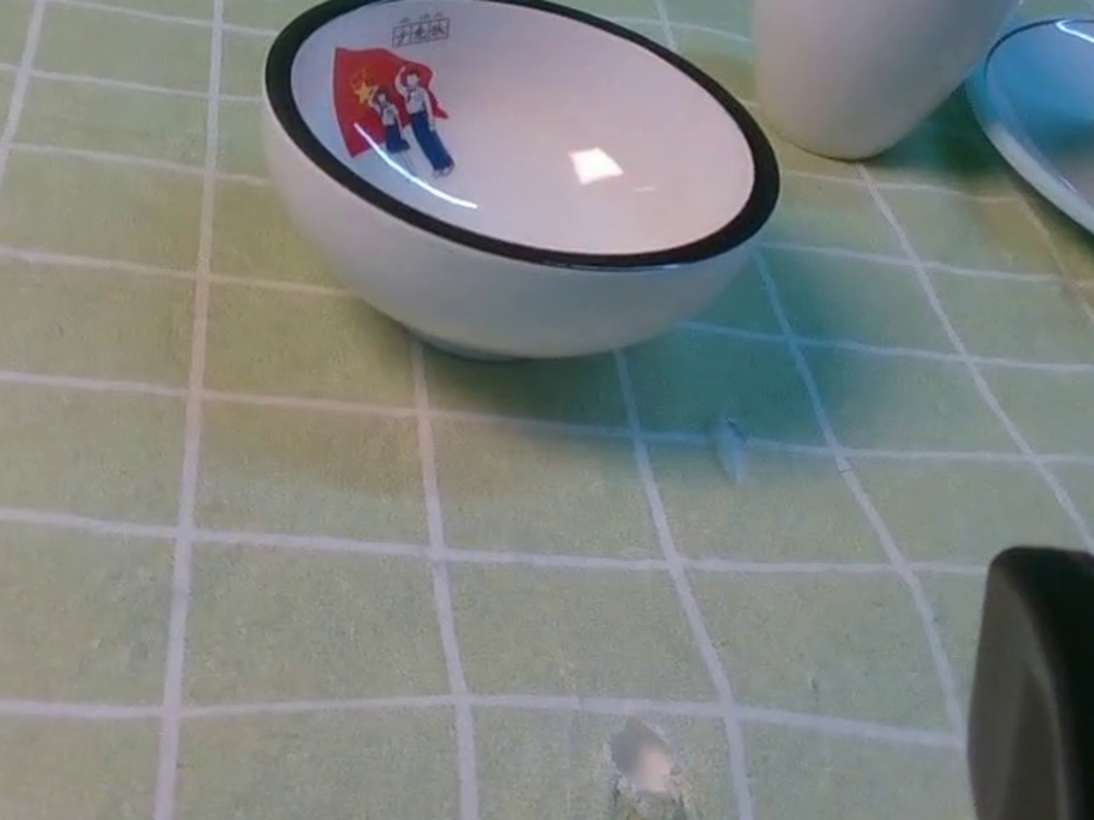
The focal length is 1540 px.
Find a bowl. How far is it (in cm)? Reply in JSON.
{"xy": [523, 170], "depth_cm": 38.5}
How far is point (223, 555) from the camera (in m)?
0.29
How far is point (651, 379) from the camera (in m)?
0.36
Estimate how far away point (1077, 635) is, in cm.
10.1
